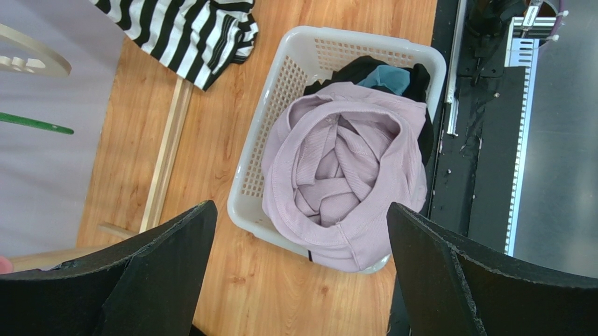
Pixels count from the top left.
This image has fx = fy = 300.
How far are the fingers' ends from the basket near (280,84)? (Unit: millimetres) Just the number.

411

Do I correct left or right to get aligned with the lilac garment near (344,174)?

right

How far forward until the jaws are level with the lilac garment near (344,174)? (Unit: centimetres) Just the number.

14.5

